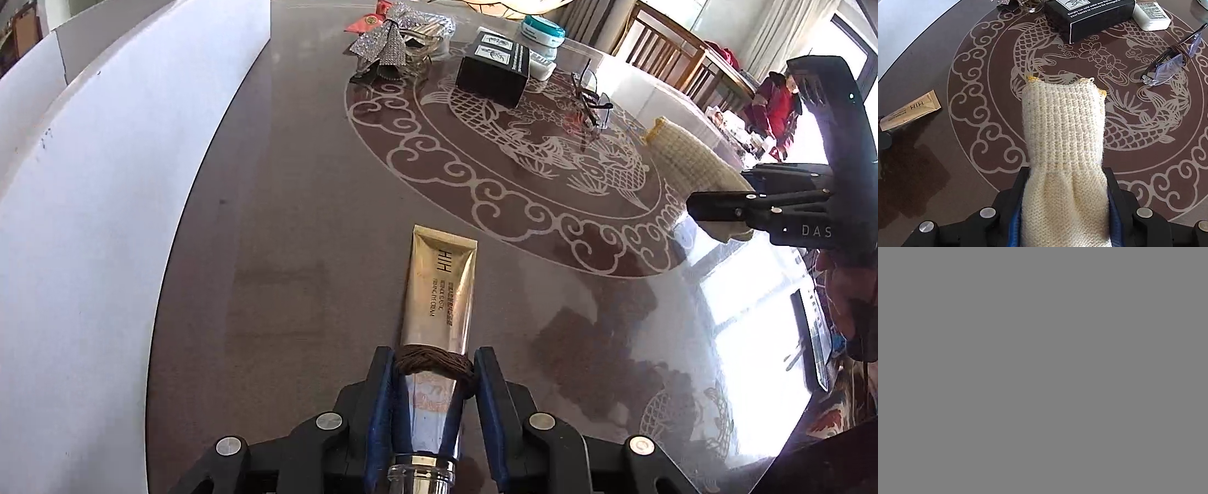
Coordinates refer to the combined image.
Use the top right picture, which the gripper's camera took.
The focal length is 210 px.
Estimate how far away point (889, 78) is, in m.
0.237
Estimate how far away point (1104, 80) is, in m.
0.218
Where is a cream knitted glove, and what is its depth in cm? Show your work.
Pixel: (1064, 145)
Edge pixels: (1029, 178), (1106, 179)
Size in the image = sqrt((1106 - 1029)**2 + (179 - 178)**2) = 77 px
Physical size ~ 3.7 cm
Distance = focal length * physical size / size in the image = 210 * 3.7 / 77 = 10.1 cm
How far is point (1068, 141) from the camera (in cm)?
10.3
